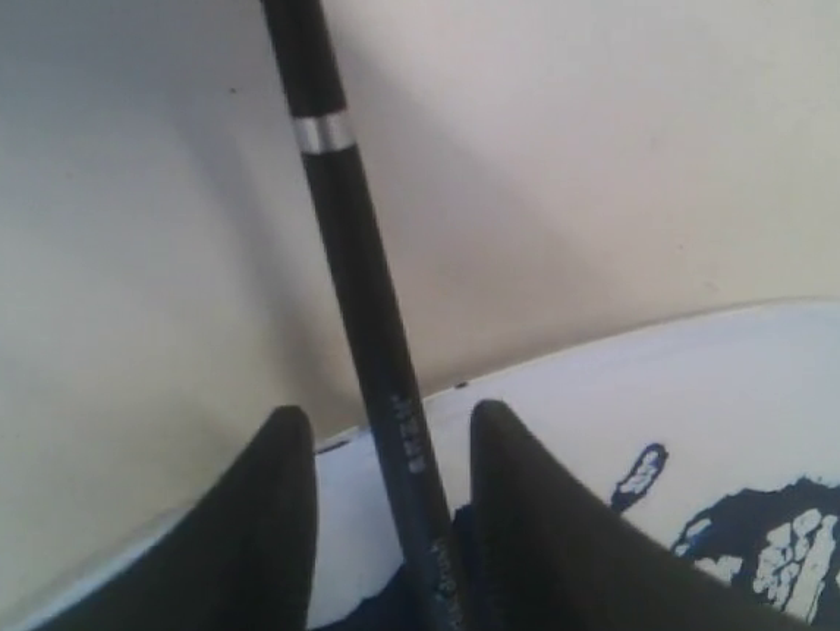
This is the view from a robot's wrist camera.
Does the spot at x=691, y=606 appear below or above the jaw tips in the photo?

below

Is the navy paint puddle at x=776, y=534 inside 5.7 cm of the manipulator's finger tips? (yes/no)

no

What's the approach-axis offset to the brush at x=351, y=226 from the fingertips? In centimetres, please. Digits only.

1.7

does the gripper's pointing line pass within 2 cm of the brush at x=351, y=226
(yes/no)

no

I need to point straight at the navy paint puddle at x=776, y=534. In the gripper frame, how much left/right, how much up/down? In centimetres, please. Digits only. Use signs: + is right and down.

10.6, 6.2

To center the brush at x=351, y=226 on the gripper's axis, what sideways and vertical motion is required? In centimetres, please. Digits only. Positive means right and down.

-0.6, -3.7

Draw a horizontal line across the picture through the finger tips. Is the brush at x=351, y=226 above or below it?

above

